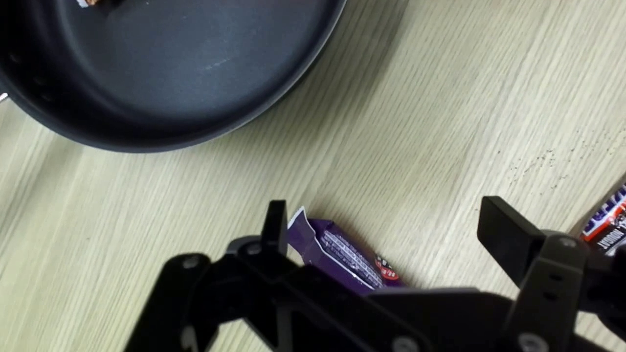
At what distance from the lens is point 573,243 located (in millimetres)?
111

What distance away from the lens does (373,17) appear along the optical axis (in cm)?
25.5

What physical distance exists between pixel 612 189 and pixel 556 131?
2.03 inches

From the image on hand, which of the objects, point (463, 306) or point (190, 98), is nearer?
point (463, 306)

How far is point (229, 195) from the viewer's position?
0.280 meters

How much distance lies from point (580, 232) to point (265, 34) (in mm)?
261

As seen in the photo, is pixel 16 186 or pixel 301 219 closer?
pixel 301 219

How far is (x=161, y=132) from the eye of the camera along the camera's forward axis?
264 millimetres

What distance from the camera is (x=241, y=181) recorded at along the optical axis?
0.278 m

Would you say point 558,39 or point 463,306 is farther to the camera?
point 558,39

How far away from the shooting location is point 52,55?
28.2 cm

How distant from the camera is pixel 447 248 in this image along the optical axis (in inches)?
10.06

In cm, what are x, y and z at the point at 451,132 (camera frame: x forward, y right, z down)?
(25.0, 9.5, -2.8)

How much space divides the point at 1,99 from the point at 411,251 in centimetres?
30.0

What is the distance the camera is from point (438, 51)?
0.249 metres

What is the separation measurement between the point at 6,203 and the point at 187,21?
9.03 inches

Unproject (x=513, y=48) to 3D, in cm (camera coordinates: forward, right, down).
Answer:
(24.1, 13.3, -8.4)

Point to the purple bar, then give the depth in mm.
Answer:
[342, 258], 240 mm
